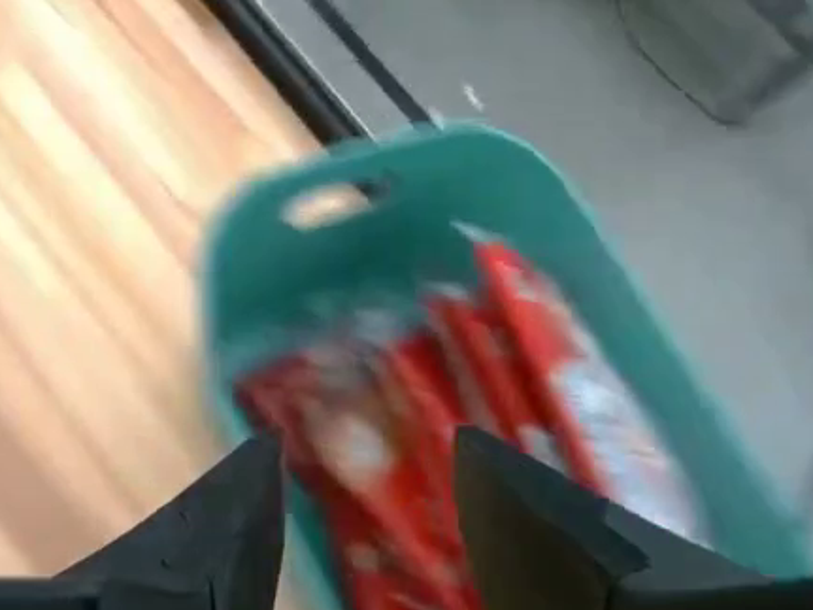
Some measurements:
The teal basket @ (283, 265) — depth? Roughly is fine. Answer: 312 millimetres.
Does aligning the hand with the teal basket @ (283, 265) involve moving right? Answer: no
